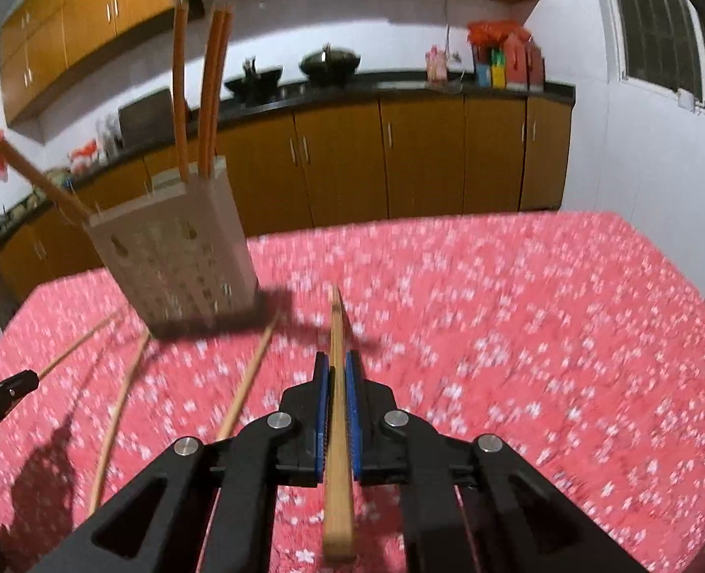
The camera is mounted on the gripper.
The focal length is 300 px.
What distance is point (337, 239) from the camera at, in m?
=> 0.375 meters
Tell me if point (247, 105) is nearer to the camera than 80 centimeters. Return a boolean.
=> false
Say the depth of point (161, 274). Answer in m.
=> 0.218 meters
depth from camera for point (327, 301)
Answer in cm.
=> 28.9 centimeters
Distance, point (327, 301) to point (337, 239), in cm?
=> 11.2 centimeters
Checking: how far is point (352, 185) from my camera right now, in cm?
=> 137.2 centimeters
